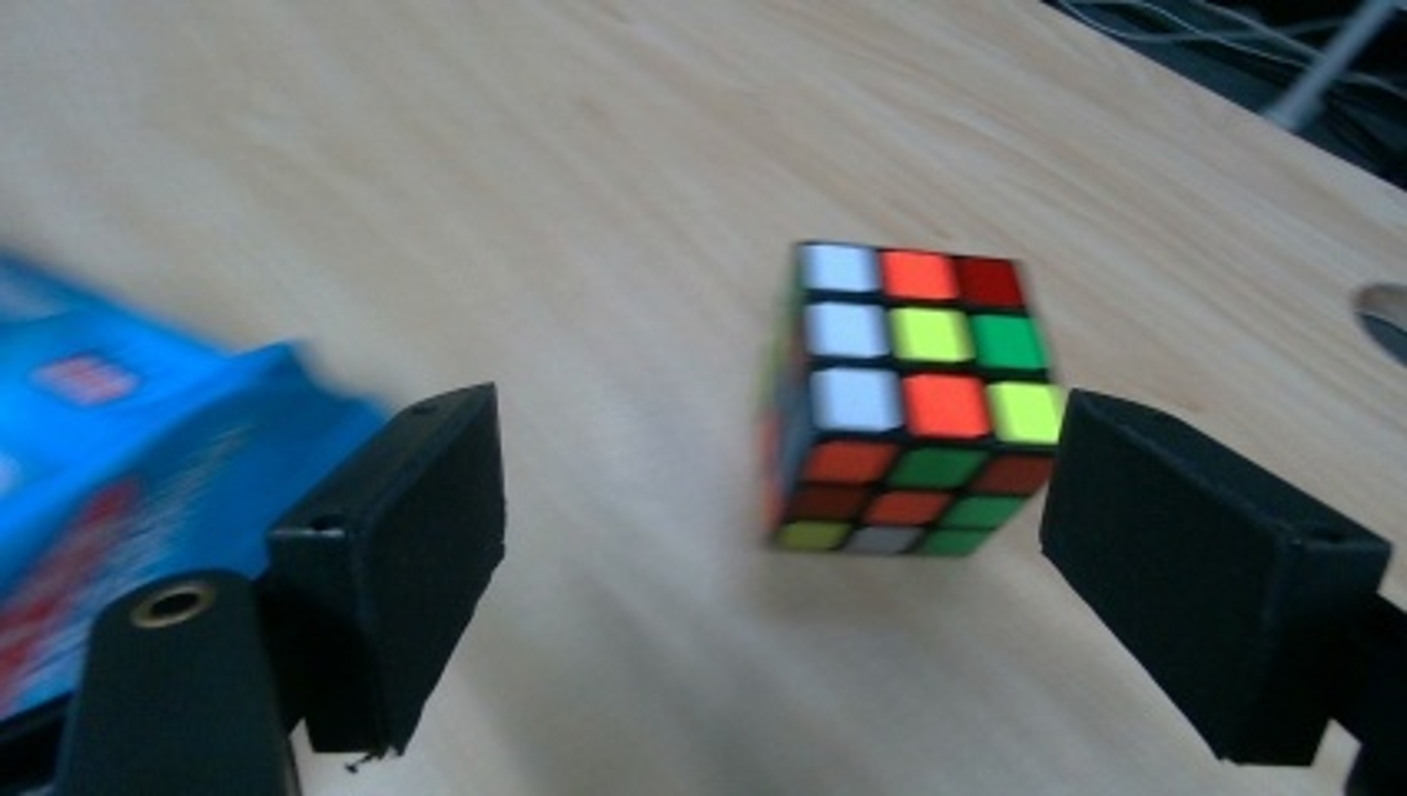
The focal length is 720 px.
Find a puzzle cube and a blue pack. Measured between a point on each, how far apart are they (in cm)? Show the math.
Puzzle cube: at (917, 402), depth: about 14.8 cm
Blue pack: at (174, 439), depth: about 15.9 cm
Gap across the image: about 16.2 cm
Depth gap = 15.9 - 14.8 = 1.1 cm
Total distance = sqrt(gap across the image^2 + depth gap^2) = sqrt(16.2^2 + 1.1^2) = 16.2 cm
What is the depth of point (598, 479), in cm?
19.4
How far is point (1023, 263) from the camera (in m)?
0.259
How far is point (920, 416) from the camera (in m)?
0.146
